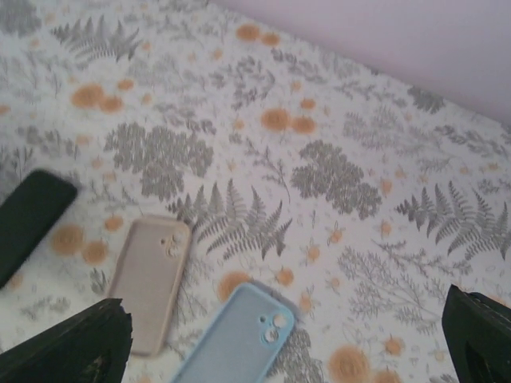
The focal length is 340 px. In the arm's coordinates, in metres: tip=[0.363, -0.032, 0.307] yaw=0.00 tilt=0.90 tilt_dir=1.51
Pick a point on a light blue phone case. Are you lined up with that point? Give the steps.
Light blue phone case: at (232, 357)
Where the gripper would land, going straight down: (277, 348)
Error right in the picture ≈ -0.046 m
Error up in the picture ≈ -0.009 m
Picture right, in the arm's axes = (cos(yaw), sin(yaw)) = (cos(0.00), sin(0.00)) = (1.000, 0.000)
Picture up, in the arm's axes = (-sin(yaw), cos(yaw)) = (0.000, 1.000)
Move = error right × picture right + error up × picture up = -0.046 × (1.000, 0.000) + (-0.009) × (0.000, 1.000) = (-0.046, -0.009) m
New position = tip + move = (0.363, -0.032) + (-0.046, -0.009) = (0.317, -0.041) m
Length of the move = √((-0.046)² + (-0.009)²) = 0.047 m
Lined up (within 0.02 m)? 0.047 ≥ 0.02, so no
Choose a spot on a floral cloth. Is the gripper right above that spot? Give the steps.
Floral cloth: at (359, 195)
Where the gripper would land, going straight down: (277, 348)
Error right in the picture ≈ 0.101 m
Error up in the picture ≈ 0.180 m
Picture right, in the arm's axes = (cos(yaw), sin(yaw)) = (cos(0.00), sin(0.00)) = (1.000, 0.000)
Picture up, in the arm's axes = (-sin(yaw), cos(yaw)) = (0.000, 1.000)
Move = error right × picture right + error up × picture up = 0.101 × (1.000, 0.000) + 0.180 × (0.000, 1.000) = (0.101, 0.180) m
New position = tip + move = (0.363, -0.032) + (0.101, 0.180) = (0.464, 0.148) m
Length of the move = √(0.101² + 0.180²) = 0.206 m
Lined up (within 0.02 m)? 0.206 ≥ 0.02, so no
